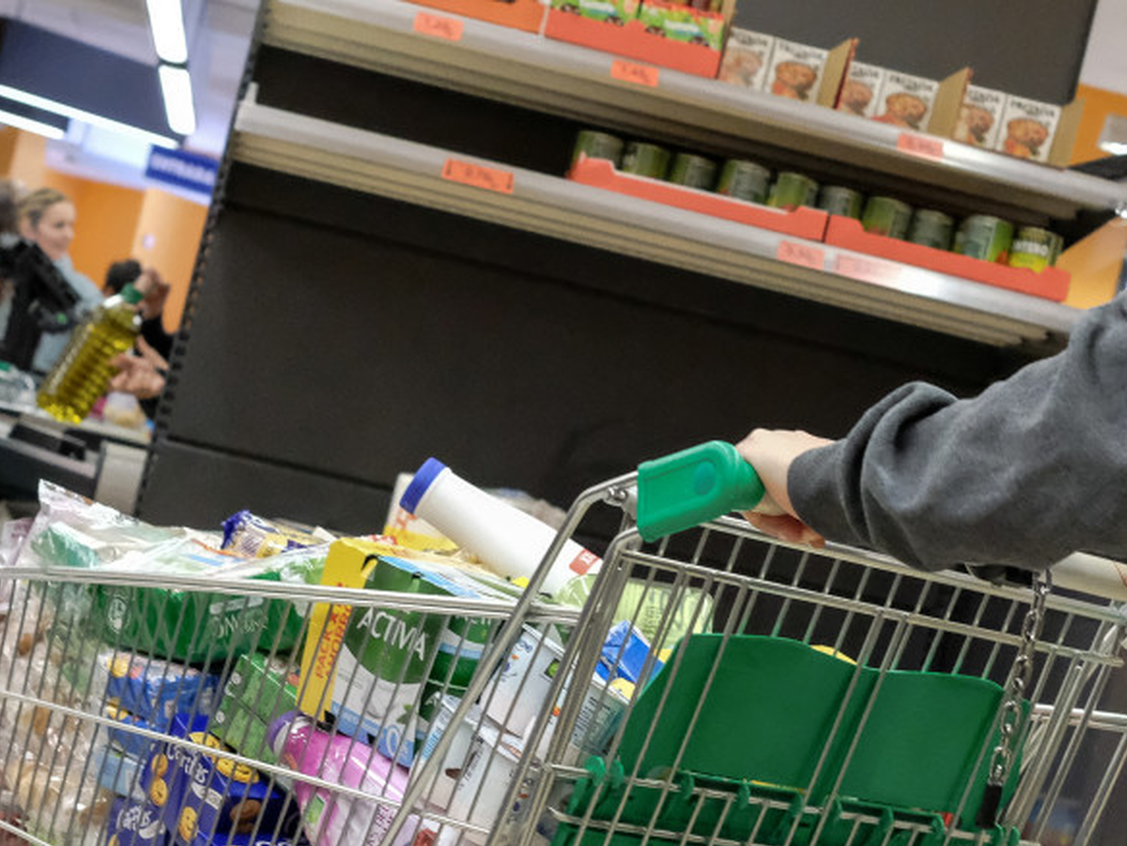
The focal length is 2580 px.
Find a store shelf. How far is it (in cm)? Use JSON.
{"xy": [645, 232], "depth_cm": 344.7}
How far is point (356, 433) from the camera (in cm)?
370.7
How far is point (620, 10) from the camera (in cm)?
335.0
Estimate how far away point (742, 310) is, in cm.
377.3
